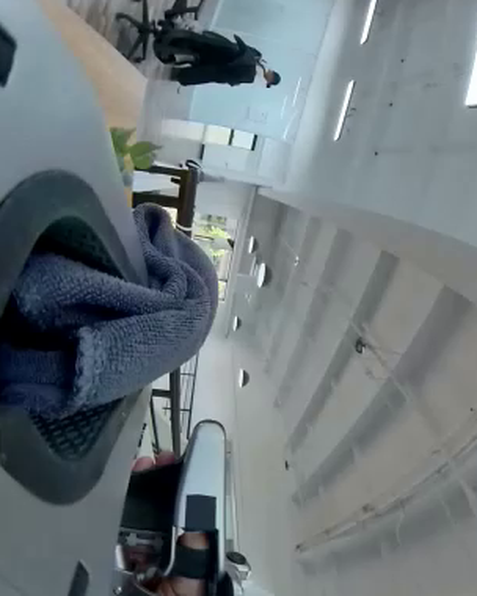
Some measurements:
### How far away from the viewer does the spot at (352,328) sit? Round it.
3.8 metres

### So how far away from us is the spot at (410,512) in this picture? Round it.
1.5 metres

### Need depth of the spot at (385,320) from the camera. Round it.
3.2 metres

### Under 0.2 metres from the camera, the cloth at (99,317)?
yes

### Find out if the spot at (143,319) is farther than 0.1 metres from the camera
no

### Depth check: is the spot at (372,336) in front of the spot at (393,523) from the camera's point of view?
no

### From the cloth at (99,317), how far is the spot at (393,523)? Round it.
3.5 metres

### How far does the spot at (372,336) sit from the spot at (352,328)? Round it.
0.5 metres

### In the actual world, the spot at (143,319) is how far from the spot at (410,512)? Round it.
3.3 metres

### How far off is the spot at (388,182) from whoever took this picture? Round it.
3.3 metres

